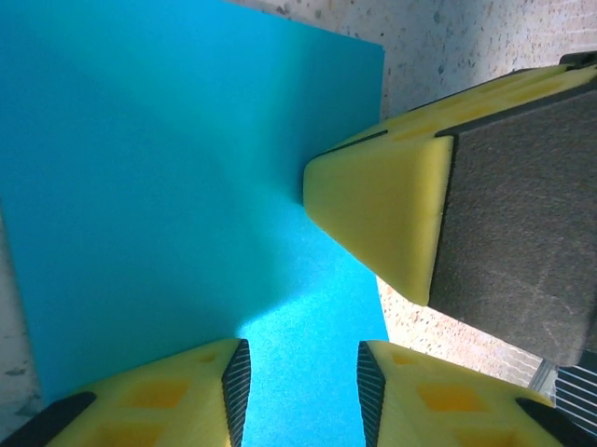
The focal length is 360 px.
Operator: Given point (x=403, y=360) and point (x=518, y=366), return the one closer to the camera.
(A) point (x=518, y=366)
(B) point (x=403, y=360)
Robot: B
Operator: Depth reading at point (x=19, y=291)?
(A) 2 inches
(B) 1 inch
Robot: A
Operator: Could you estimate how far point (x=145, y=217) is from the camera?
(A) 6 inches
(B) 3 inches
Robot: B
